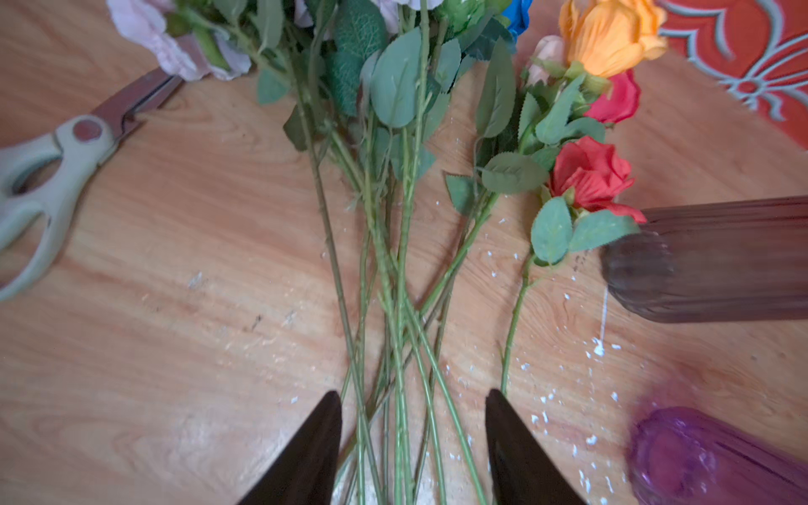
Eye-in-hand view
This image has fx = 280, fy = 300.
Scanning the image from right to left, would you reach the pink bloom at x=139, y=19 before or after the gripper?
After
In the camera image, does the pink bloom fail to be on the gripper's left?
No
